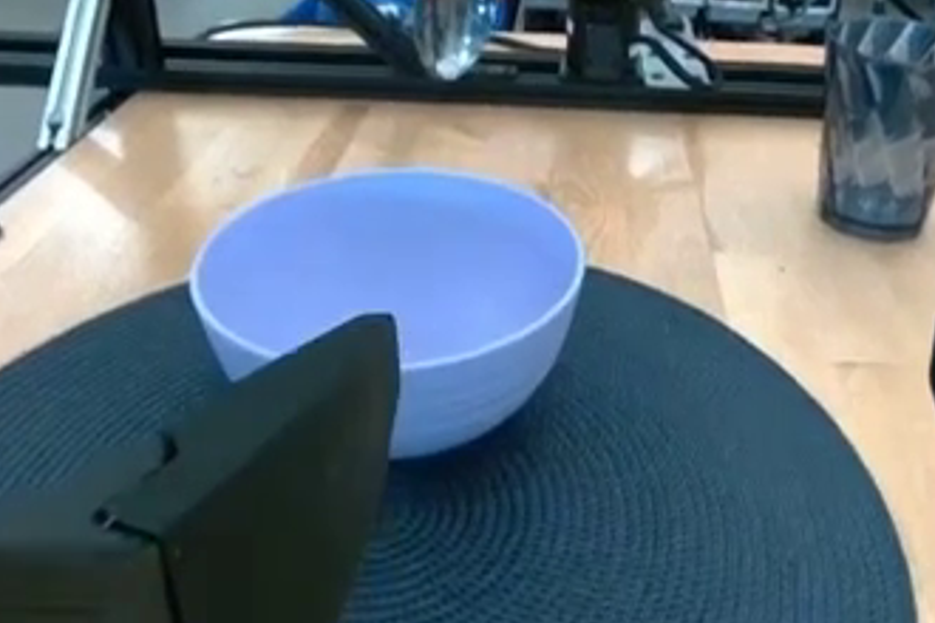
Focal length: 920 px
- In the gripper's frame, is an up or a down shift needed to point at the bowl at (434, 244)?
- Down.
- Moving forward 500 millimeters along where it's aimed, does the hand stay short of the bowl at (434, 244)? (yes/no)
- No.
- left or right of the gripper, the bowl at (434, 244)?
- Left.
